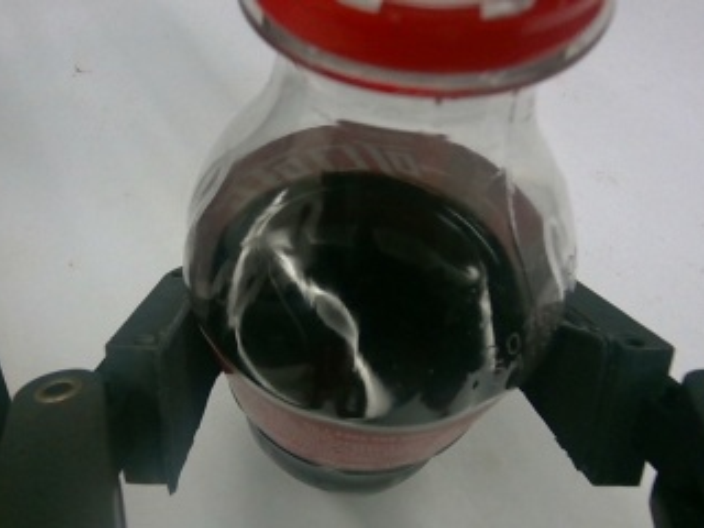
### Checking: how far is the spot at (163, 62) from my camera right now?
about 26.8cm

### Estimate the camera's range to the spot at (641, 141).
about 25.6cm

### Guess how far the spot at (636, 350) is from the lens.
about 7.2cm

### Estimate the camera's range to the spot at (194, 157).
about 23.3cm

